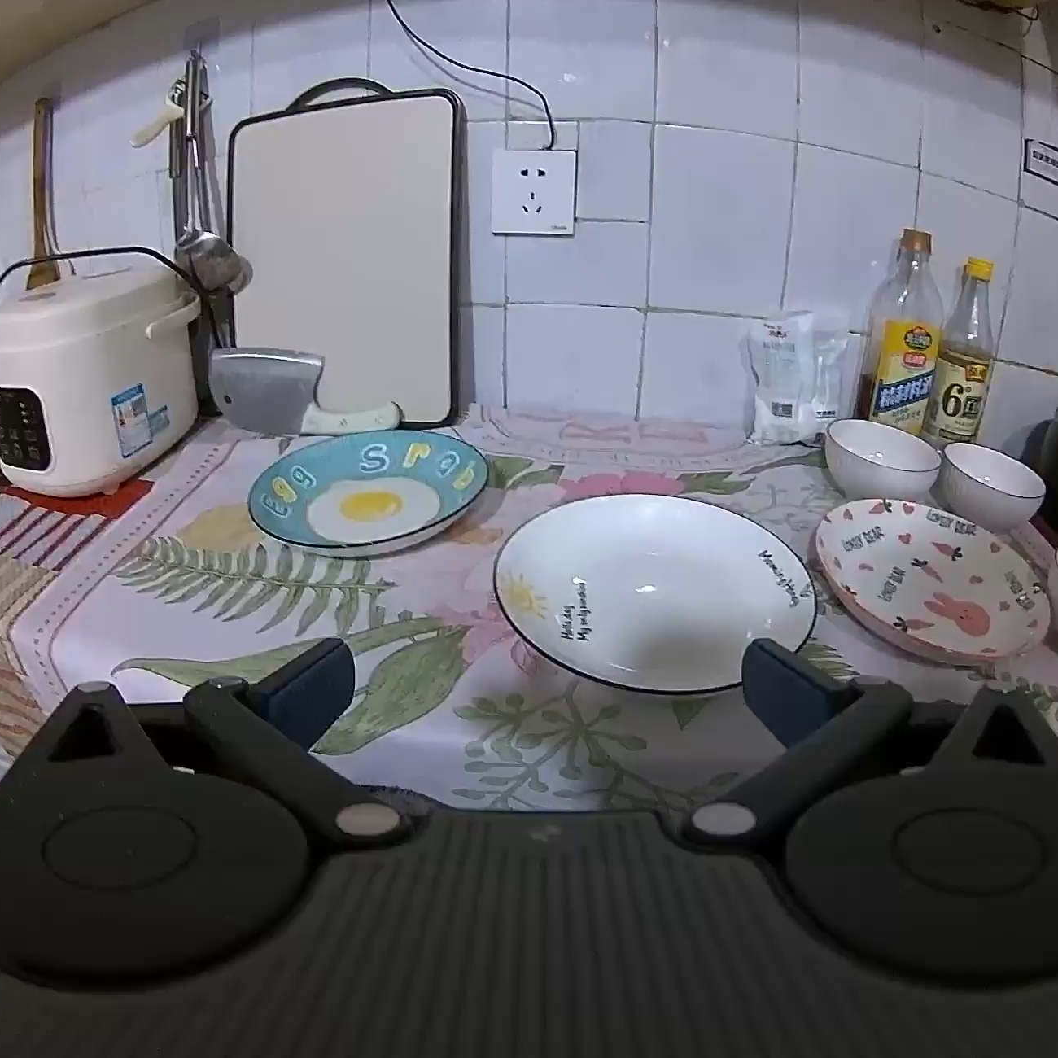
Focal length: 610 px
Sweeping your eyes left to right across the picture, which one do you see second, the rice cooker or the cleaver? Format: JSON

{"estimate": "the cleaver"}

In standard image coordinates, is the x value of the cleaver less than half the image width? Format: JSON

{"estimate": "yes"}

Suppose the rice cooker gets nudged to the left in the picture; would it end up more centred? Format: JSON

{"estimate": "no"}

